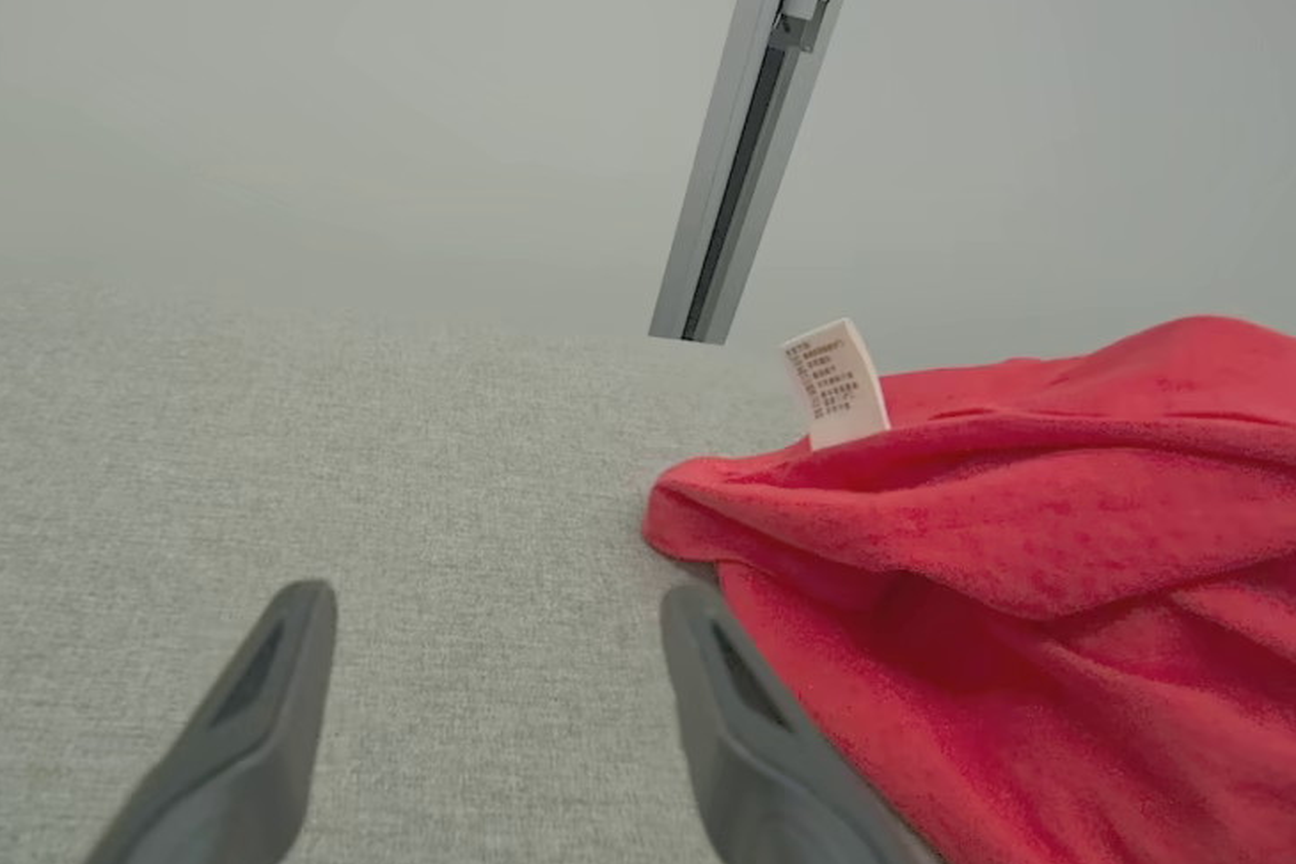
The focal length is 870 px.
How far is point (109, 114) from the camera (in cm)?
60.2
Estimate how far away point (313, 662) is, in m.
0.091
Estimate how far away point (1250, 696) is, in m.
0.158
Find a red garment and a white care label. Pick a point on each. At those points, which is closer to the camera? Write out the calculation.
Red garment: at (1117, 596), depth: about 16.9 cm
White care label: at (833, 366), depth: about 22.1 cm
Depths: 16.9 < 22.1
Closer: red garment
